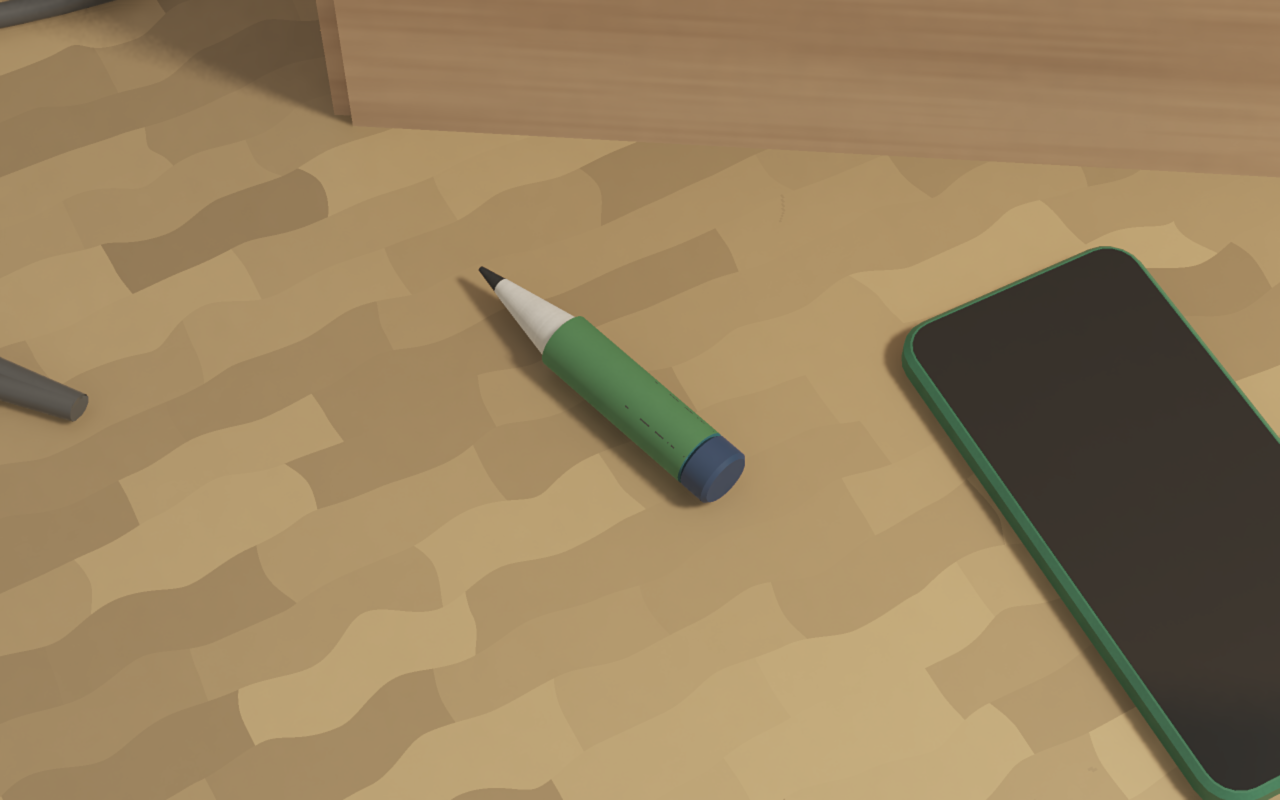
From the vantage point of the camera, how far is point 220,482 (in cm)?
54.2

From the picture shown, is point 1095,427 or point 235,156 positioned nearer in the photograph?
point 1095,427

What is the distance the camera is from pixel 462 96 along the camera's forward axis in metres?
0.59

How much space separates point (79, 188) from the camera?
0.59 m

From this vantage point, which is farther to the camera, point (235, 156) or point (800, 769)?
point (235, 156)

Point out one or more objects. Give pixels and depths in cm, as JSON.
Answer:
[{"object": "marker", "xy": [625, 393], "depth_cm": 53.9}]

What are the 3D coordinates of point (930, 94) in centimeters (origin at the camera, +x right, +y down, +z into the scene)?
(7.4, -7.8, 57.6)

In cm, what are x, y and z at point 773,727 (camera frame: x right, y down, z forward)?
(3.0, 7.4, 50.8)

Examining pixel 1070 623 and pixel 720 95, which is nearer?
pixel 1070 623

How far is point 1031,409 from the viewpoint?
1.788 ft

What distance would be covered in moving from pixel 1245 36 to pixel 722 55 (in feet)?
0.42

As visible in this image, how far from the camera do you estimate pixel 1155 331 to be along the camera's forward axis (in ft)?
1.83

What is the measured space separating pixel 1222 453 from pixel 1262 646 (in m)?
0.05

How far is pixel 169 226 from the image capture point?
583 mm

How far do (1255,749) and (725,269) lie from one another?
177 mm

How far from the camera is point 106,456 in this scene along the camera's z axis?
545 millimetres

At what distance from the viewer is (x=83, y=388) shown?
556 mm

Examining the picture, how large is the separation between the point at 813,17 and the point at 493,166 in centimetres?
9.6
